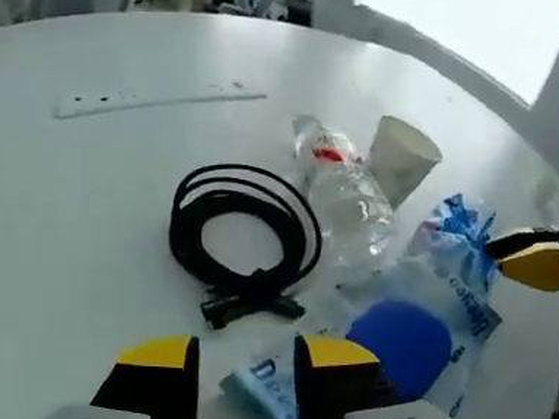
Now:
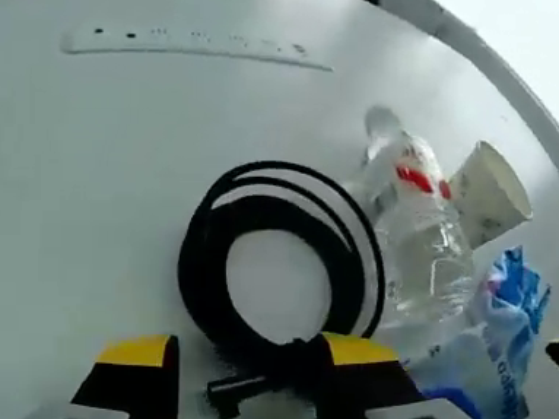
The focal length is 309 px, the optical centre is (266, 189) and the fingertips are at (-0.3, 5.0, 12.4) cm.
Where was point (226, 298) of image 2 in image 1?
[206, 253]
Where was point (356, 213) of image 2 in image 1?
[294, 191]
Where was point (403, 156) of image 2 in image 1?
[318, 142]
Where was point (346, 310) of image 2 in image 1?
[296, 252]
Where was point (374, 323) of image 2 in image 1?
[315, 258]
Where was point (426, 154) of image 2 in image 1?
[338, 136]
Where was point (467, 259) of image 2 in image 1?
[384, 199]
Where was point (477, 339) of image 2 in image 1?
[421, 264]
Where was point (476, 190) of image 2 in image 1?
[381, 150]
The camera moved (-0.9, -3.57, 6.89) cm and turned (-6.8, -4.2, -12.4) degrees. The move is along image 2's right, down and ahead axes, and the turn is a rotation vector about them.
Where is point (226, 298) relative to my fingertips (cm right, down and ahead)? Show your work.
Same point in image 1: (206, 253)
Lens distortion: small
Without the rotation = (206, 253) rotated by (6.8, 4.2, 12.4) degrees = (222, 204)
Shift in y = 204 − 298 = -94 px
Pixels from centre = 204 − 189 = 15 px
Depth = (focal length × move down − pixels from centre × move ahead) / shift = (309 × (-3.57) − 15 × 6.89) / (-94) = (-1103.13 − 103.35) / (-94) = -1206.48 / (-94) = 12.8 cm
Right of the camera ≈ -1.7 cm
Down from the camera ≈ 4.8 cm
From the fingertips = (right, down, depth) − fingertips = (-1.7, 4.8, 12.8) − (-0.3, 5.0, 12.4) = (-1.4, -0.2, 0.4) cm
Between the fingers? yes
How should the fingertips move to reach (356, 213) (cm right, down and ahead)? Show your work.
Same point in image 1: (294, 191)
Lens distortion: small
Without the rotation = (294, 191) rotated by (6.8, 4.2, 12.4) degrees = (320, 163)
Shift in y = 163 − 213 = -50 px
Pixels from centre = 163 − 189 = -26 px
Depth = (focal length × move down − pixels from centre × move ahead) / shift = (309 × (-3.57) − (-26) × 6.89) / (-50) = (-1103.13 − (-179.14)) / (-50) = -923.99 / (-50) = 18.5 cm
Right of the camera ≈ 5.6 cm
Down from the camera ≈ 1.5 cm
From the fingertips = (right, down, depth) − fingertips = (5.6, 1.5, 18.5) − (-0.3, 5.0, 12.4) = (5.9, -3.5, 6.1) cm
Between the fingers? no
